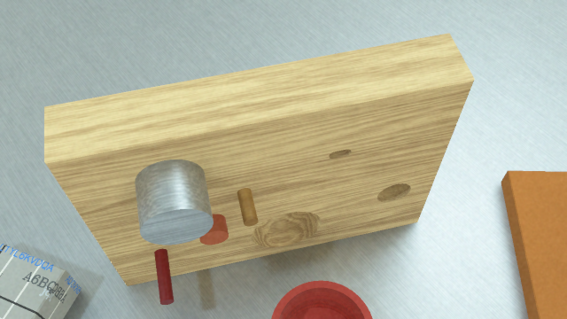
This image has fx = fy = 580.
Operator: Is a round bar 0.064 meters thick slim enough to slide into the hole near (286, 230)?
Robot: No.
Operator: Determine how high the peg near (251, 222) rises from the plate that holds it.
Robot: About 0.016 meters.
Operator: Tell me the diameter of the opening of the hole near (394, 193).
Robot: About 0.018 meters.
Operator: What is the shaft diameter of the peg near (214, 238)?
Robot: About 0.014 meters.
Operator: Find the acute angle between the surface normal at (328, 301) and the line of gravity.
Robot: About 81 deg.
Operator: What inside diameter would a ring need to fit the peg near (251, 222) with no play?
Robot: About 0.007 meters.
